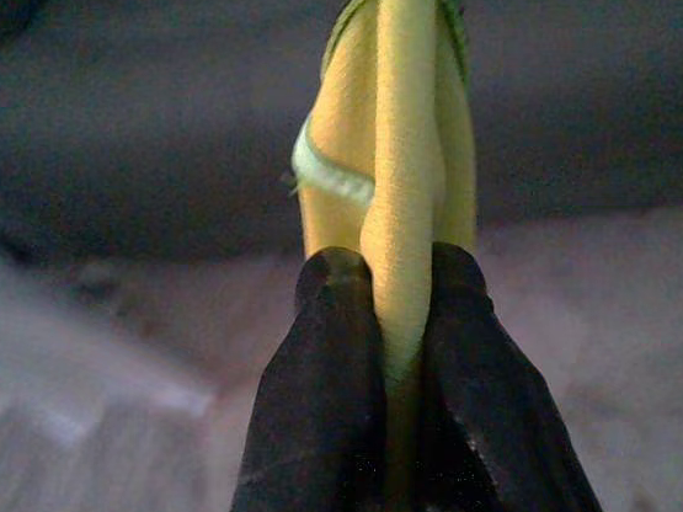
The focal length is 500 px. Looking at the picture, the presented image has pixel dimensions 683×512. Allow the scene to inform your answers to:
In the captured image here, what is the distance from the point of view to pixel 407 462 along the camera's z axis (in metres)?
0.069

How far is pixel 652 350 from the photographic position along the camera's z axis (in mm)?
782

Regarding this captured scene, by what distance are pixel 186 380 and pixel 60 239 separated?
1.043 feet

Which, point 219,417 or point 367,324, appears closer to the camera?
point 367,324

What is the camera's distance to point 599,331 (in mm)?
801

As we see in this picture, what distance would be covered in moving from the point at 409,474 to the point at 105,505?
926 millimetres

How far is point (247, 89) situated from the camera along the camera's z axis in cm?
57.2

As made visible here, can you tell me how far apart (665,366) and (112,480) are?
0.913m

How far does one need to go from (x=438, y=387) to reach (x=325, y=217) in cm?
4.1

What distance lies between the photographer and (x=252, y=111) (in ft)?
1.882

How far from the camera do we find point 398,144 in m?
0.074

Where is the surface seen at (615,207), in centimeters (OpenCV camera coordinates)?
(47.9, -8.5, 85.1)

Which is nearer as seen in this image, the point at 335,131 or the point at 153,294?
the point at 335,131

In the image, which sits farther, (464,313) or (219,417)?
(219,417)

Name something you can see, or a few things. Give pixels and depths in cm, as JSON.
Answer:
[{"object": "yellow fabric", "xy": [401, 196], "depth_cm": 7.2}]

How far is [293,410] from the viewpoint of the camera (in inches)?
2.26

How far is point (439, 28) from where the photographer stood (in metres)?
0.089

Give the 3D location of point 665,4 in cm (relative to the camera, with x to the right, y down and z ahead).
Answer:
(33.2, -25.8, 49.3)
